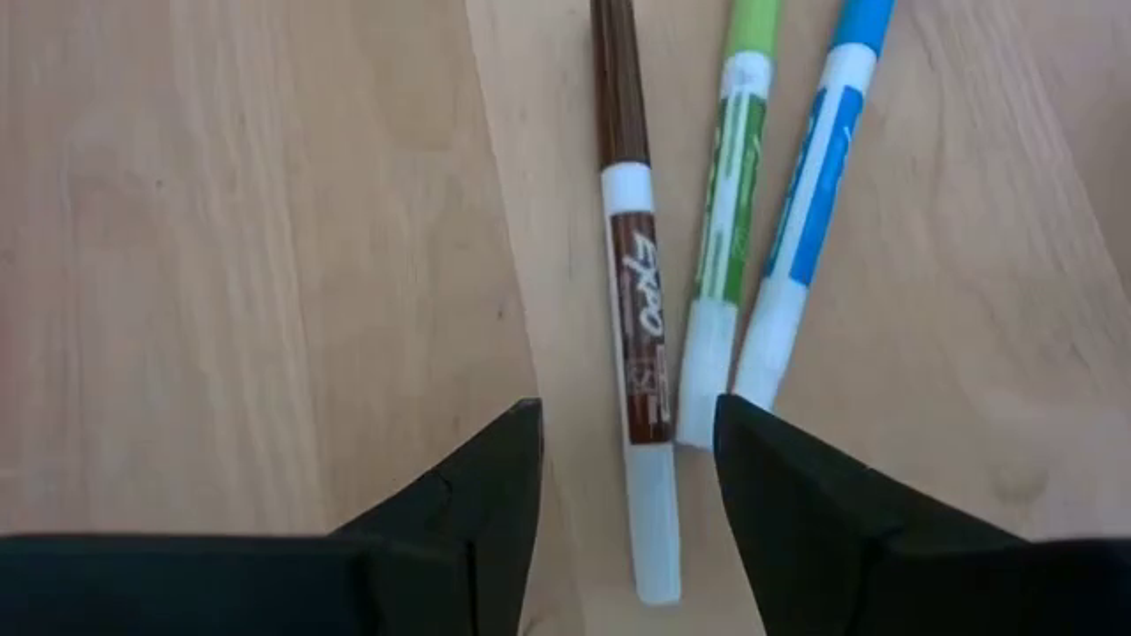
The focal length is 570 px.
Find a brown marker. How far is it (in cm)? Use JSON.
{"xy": [622, 126], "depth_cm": 12.9}
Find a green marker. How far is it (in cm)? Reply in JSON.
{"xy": [748, 71], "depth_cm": 13.1}
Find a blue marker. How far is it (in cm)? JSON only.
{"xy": [806, 214], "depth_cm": 12.4}
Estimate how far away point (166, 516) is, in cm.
11.3
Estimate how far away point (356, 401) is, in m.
0.12
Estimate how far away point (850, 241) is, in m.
0.13
